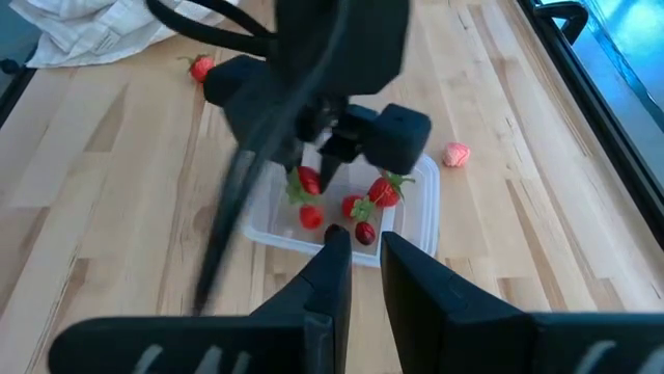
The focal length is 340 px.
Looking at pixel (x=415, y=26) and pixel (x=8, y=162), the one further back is pixel (x=415, y=26).
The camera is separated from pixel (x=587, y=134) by forty-two centimetres.
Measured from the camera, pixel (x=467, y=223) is thirty-five centimetres away.
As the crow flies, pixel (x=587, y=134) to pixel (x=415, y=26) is twenty-nine centimetres.
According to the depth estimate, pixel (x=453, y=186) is thirty-seven centimetres from the camera.
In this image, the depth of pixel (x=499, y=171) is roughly thirty-nine centimetres.
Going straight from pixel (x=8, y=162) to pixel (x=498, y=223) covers fifty-three centimetres.
